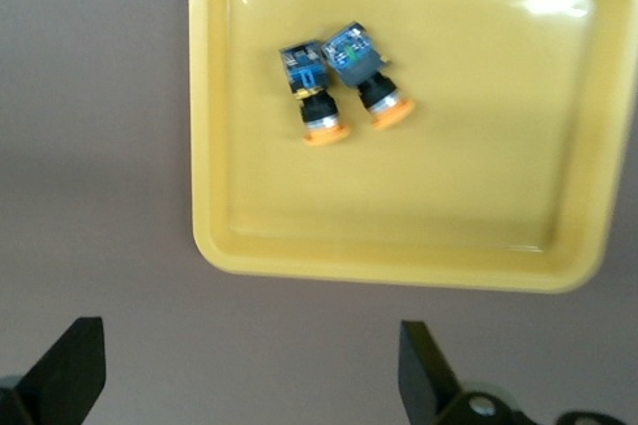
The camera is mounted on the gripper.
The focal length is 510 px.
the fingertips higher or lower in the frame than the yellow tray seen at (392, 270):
lower
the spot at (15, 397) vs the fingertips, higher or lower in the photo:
lower
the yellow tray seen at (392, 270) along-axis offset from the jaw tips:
25 centimetres
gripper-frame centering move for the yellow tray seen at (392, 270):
right by 10 centimetres, down by 7 centimetres
